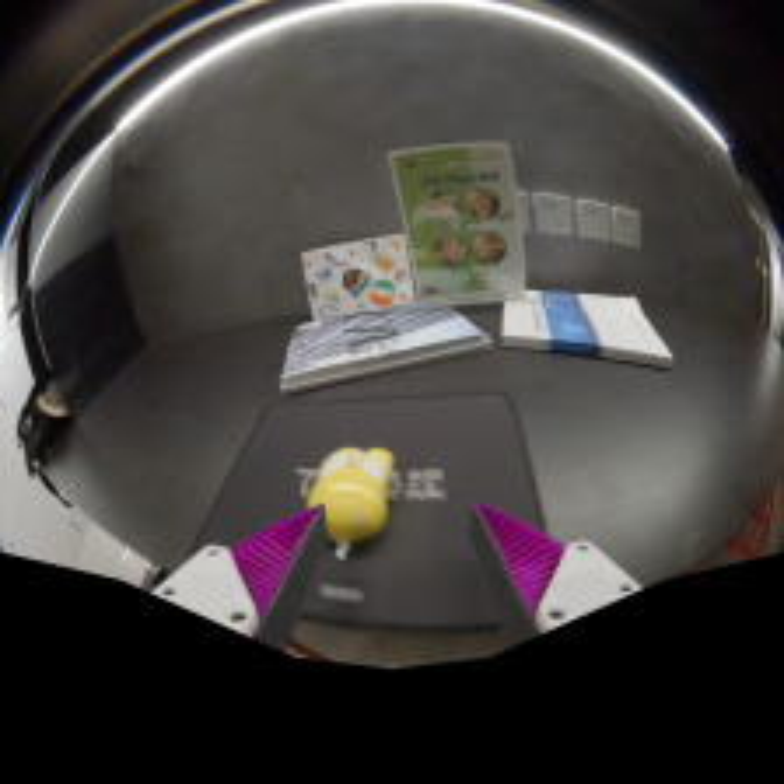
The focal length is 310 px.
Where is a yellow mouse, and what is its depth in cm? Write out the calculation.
Position in the image: (351, 484)
Opposite edges: (309, 495), (386, 505)
Size in pixels = √((386 - 309)² + (505 - 495)²) = 78 px
Actual size ≈ 5.6 cm
Depth = focal length · actual size / size in pixels = 310 · 5.6 / 78 = 22.3 cm
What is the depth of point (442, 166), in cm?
41.4
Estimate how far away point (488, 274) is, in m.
0.520
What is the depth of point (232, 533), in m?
0.223
